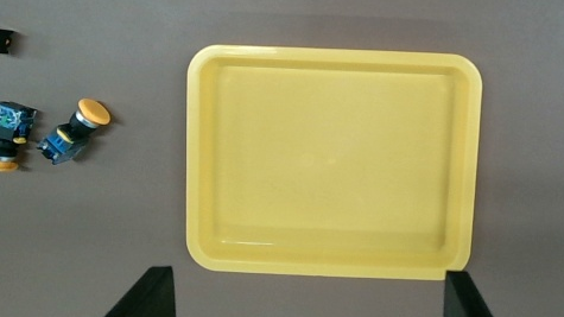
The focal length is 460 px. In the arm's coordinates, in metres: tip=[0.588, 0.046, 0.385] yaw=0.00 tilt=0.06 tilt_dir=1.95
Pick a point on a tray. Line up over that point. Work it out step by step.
Tray: pixel (333, 158)
Spot straight below the gripper: (340, 143)
Error right in the image ~ -0.009 m
Error up in the image ~ -0.018 m
Image right, in the arm's axes = (cos(yaw), sin(yaw)) = (cos(0.00), sin(0.00)) = (1.000, 0.000)
Image up, in the arm's axes = (-sin(yaw), cos(yaw)) = (0.000, 1.000)
Move = error right * image right + error up * image up = -0.009 * (1.000, 0.000) + (-0.018) * (0.000, 1.000) = (-0.009, -0.018) m
Goal = tip + move = (0.588, 0.046) + (-0.009, -0.018) = (0.579, 0.028) m
Length of the move = sqrt((-0.009)**2 + (-0.018)**2) = 0.02012 m
Already lined up (within 0.02 m)? 0.02012 >= 0.02, so no
